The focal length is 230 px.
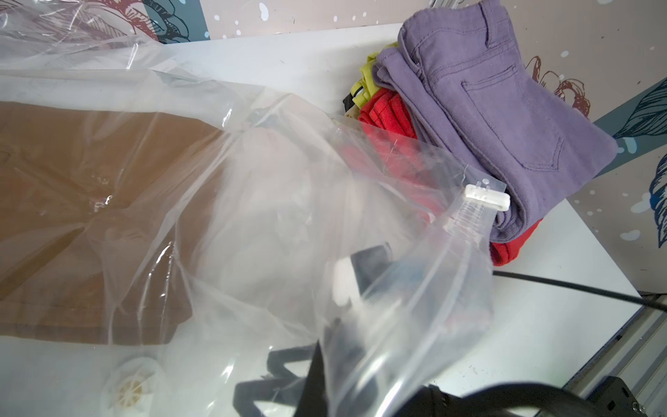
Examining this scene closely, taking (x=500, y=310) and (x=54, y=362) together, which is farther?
(x=500, y=310)

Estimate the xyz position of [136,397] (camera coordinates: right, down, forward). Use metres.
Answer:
(-0.192, 0.179, 0.229)

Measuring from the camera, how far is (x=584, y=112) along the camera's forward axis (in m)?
0.44

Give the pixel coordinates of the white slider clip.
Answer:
(487, 196)

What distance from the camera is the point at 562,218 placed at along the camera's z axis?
0.44m

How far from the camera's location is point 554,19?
1.448 ft

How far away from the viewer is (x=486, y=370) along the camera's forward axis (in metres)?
0.31

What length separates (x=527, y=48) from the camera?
0.49 meters

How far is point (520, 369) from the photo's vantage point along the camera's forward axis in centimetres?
31.7

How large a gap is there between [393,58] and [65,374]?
45.9 cm

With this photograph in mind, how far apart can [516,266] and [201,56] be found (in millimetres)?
634

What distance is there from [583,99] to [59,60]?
89.7cm

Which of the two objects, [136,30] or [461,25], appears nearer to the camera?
[461,25]

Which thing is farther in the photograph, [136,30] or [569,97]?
[569,97]

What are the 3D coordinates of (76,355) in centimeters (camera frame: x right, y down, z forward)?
(-25.8, 14.3, 23.5)

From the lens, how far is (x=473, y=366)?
0.31 meters

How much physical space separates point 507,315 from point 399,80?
0.35 meters

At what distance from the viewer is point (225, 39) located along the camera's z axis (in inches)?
17.58
